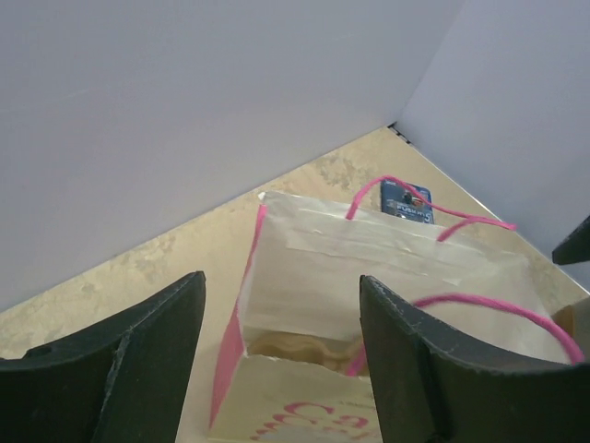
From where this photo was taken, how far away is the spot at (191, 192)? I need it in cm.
Approximately 49.3 cm.
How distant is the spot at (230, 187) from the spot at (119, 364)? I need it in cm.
Roughly 49.0 cm.
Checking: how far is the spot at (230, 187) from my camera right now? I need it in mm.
Maybe 553 mm.
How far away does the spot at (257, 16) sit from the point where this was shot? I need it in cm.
I'd estimate 36.3 cm.
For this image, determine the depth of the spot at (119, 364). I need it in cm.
The depth is 7.6 cm.
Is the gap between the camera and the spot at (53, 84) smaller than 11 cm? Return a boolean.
False
